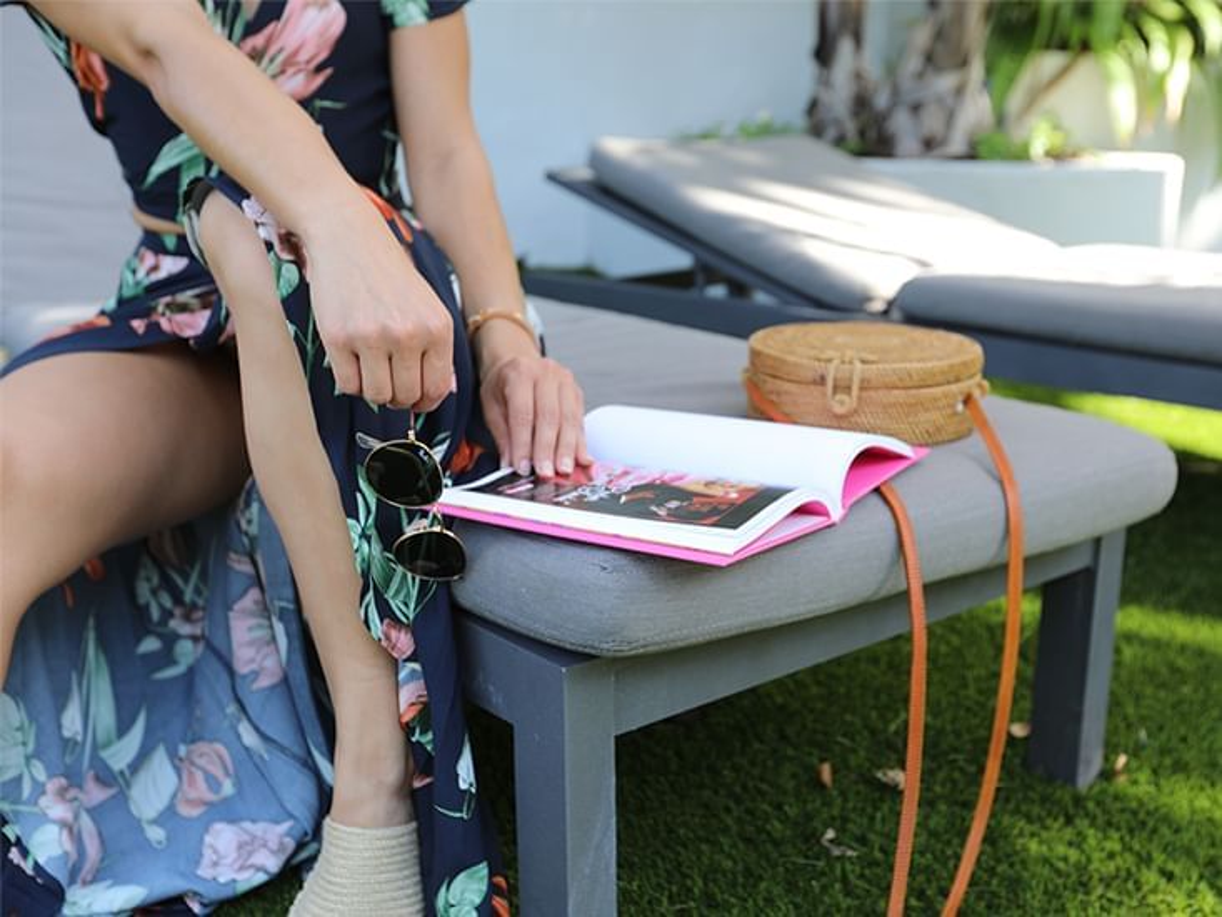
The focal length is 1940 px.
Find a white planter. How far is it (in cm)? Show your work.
Pixel: (1059, 192)
Edge pixels: (866, 162), (1179, 205)
Size in pixels = √((1179 - 866)² + (205 - 162)²) = 316 px
Physical size ≈ 59.9 cm
Distance = focal length · physical size / size in pixels = 1940 · 59.9 / 316 = 367.7 cm
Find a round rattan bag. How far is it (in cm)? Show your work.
Pixel: (867, 377)
Edge pixels: (747, 365), (986, 390)
Size in pixels = √((986 - 747)² + (390 - 365)²) = 240 px
Physical size ≈ 20.5 cm
Distance = focal length · physical size / size in pixels = 1940 · 20.5 / 240 = 165.7 cm
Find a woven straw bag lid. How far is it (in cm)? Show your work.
Pixel: (867, 352)
Edge pixels: (751, 347), (982, 359)
Size in pixels = √((982 - 751)² + (359 - 347)²) = 231 px
Physical size ≈ 20.3 cm
Distance = focal length · physical size / size in pixels = 1940 · 20.3 / 231 = 170.5 cm
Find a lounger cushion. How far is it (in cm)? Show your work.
Pixel: (821, 562)
Edge pixels: (465, 537), (1171, 477)
Size in pixels = √((1171 - 465)² + (537 - 477)²) = 709 px
Physical size ≈ 55.7 cm
Distance = focal length · physical size / size in pixels = 1940 · 55.7 / 709 = 152.4 cm
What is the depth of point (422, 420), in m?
1.420
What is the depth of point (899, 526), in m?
1.487
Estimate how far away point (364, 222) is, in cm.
136.8
